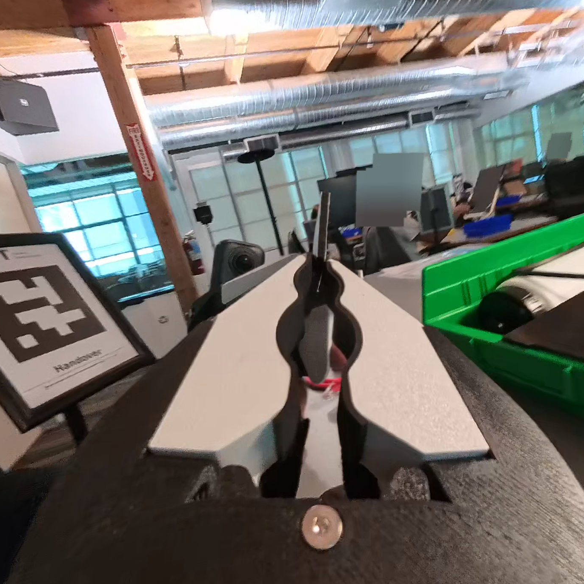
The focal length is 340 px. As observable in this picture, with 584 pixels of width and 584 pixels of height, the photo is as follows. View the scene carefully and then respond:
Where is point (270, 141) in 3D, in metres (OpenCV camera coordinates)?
(-0.241, -1.983, 4.536)

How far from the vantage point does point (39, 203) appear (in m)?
4.648

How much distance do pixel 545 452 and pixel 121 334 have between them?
722 millimetres

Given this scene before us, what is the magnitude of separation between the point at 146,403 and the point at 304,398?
0.283 meters

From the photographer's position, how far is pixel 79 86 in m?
3.962

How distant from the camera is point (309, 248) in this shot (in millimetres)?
4551

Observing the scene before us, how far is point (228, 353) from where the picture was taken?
88mm

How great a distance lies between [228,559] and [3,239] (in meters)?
0.748

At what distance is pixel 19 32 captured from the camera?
265.6 centimetres

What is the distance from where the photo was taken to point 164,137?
4.903 meters

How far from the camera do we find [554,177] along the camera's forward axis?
320.8cm

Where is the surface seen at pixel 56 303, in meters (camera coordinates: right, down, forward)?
(-0.393, 0.019, 0.623)

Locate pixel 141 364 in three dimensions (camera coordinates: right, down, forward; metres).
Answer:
(-0.276, 0.136, 0.678)

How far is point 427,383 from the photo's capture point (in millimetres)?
77

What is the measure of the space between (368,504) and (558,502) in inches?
1.31

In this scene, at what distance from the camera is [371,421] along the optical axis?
0.227 ft
